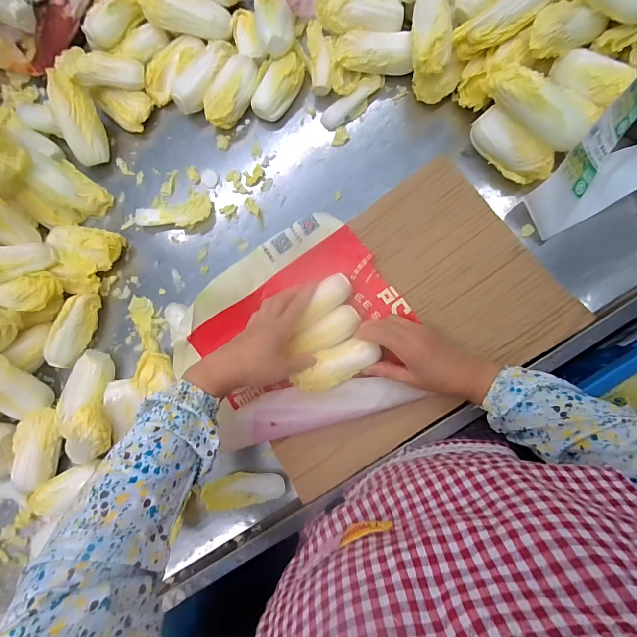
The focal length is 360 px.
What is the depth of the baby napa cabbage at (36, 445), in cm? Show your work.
Endpoints: (38, 410), (33, 491)
Physical span ≈ 11.1 cm
Span in the image = sqrt((38 - 33)^2 + (491 - 410)^2) = 81 px
Depth = focal length * physical span / span in the image = 360 * 11.1 / 81 = 49.3 cm
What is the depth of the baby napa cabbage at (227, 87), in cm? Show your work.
Endpoints: (252, 58), (211, 124)
Physical span ≈ 11.2 cm
Span in the image = sqrt((252 - 211)^2 + (124 - 58)^2) = 78 px
Depth = focal length * physical span / span in the image = 360 * 11.2 / 78 = 51.7 cm
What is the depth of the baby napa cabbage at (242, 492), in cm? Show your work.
Endpoints: (199, 500), (284, 479)
Physical span ≈ 11.3 cm
Span in the image = sqrt((284 - 199)^2 + (500 - 479)^2) = 88 px
Depth = focal length * physical span / span in the image = 360 * 11.3 / 88 = 46.2 cm
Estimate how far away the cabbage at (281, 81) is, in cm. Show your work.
Endpoints: (297, 50), (263, 120)
Physical span ≈ 11.0 cm
Span in the image = sqrt((297 - 263)^2 + (120 - 50)^2) = 78 px
Depth = focal length * physical span / span in the image = 360 * 11.0 / 78 = 50.8 cm
